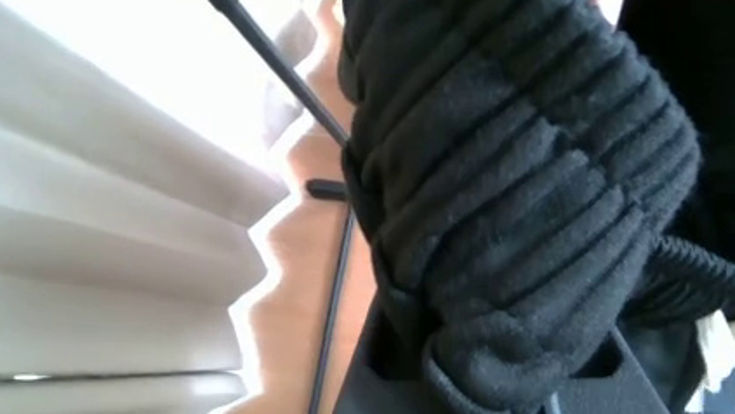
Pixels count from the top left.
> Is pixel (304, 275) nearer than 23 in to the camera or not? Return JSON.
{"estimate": false}
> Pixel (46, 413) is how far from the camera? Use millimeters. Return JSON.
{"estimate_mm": 790}
